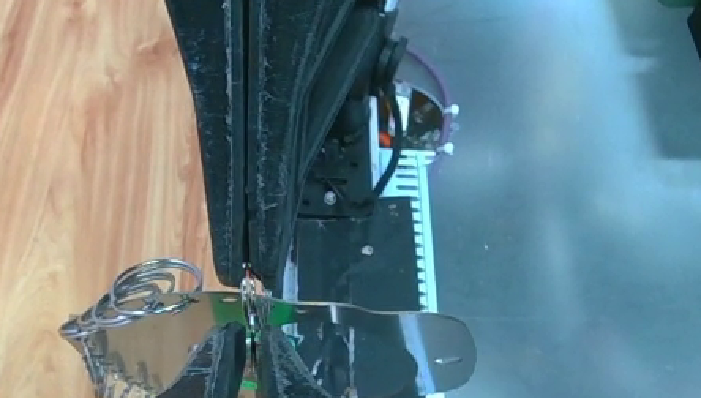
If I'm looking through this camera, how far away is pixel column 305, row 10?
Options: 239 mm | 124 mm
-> 124 mm
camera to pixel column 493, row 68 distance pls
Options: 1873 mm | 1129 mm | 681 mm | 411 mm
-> 681 mm
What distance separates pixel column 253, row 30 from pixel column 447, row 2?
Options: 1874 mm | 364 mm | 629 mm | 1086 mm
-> 629 mm
